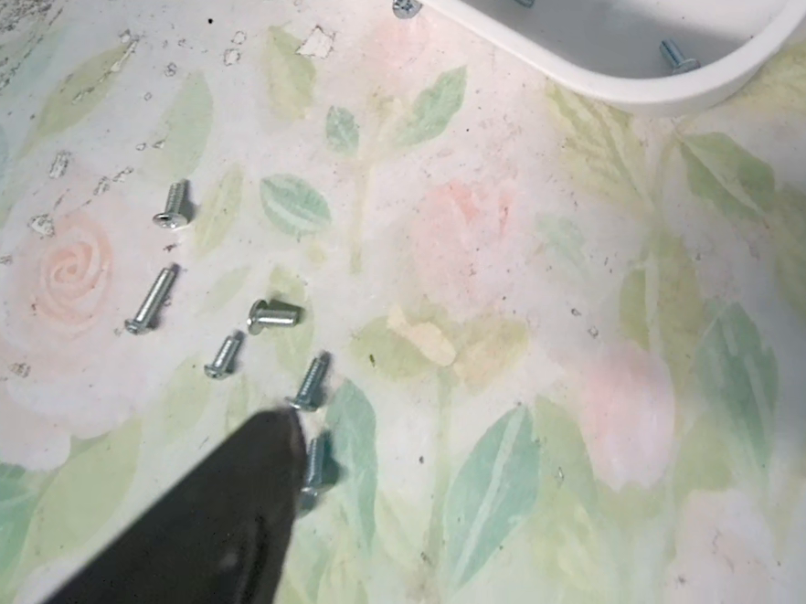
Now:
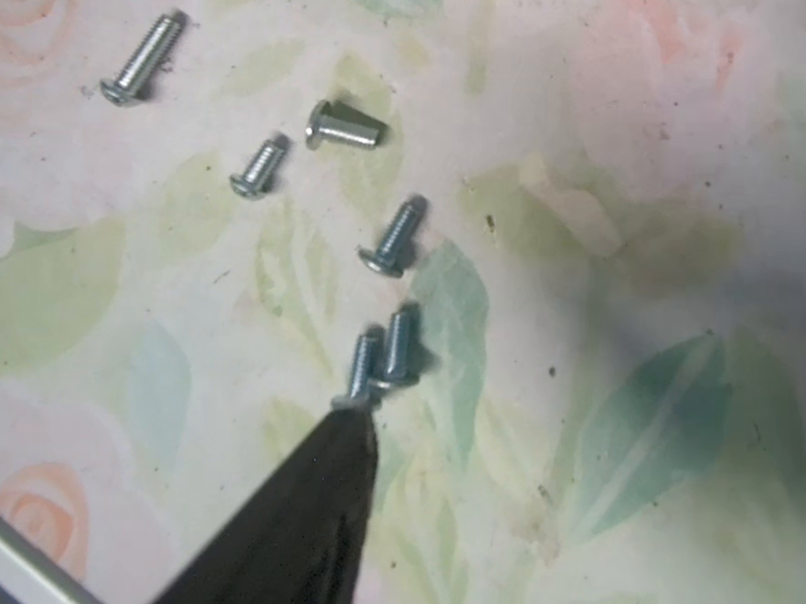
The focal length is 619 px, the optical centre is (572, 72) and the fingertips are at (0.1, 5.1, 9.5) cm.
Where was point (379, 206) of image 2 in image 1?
[302, 365]
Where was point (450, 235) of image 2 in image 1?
[347, 375]
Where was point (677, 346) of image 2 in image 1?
[500, 420]
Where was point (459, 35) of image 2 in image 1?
[343, 237]
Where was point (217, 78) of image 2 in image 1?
[198, 302]
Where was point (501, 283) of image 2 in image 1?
[382, 402]
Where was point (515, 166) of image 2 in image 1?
[384, 316]
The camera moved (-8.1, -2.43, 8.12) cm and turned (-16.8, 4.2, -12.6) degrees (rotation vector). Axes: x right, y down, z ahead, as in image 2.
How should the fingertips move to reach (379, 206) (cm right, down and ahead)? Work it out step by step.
Match in image 1: (302, 365)
Lens distortion: small
With the camera's turn undone = (302, 365) rotated by (16.8, -4.2, 12.6) degrees = (233, 107)
Shift in x = 233 − 379 = -146 px
Pixels from centre = 233 − 572 = -339 px
Depth = (focal length × move right − pixels from centre × move ahead) ÷ shift = (619 × (-8.1) − (-339) × 8.12) ÷ (-146) = (-5013.9 − (-2752.68)) ÷ (-146) = -2261.22 ÷ (-146) = 15.5 cm
Right of the camera ≈ -4.8 cm
Down from the camera ≈ 3.1 cm
From the fingertips = (right, down, depth) − fingertips = (-4.8, 3.1, 15.5) − (0.1, 5.1, 9.5) = (-4.9, -2.0, 6.0) cm
Between the fingers? no
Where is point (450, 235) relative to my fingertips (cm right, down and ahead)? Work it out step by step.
Match in image 1: (347, 375)
Lens distortion: small
With the camera's turn undone = (347, 375) rotated by (16.8, -4.2, 12.6) degrees = (276, 124)
Shift in x = 276 − 450 = -174 px
Pixels from centre = 276 − 572 = -296 px
Depth = (focal length × move right − pixels from centre × move ahead) ÷ shift = (619 × (-8.1) − (-296) × 8.12) ÷ (-174) = (-5013.9 − (-2403.52)) ÷ (-174) = -2610.38 ÷ (-174) = 15.0 cm
Right of the camera ≈ -3.0 cm
Down from the camera ≈ 3.7 cm
From the fingertips = (right, down, depth) − fingertips = (-3.0, 3.7, 15.0) − (0.1, 5.1, 9.5) = (-3.1, -1.4, 5.5) cm
Between the fingers? no
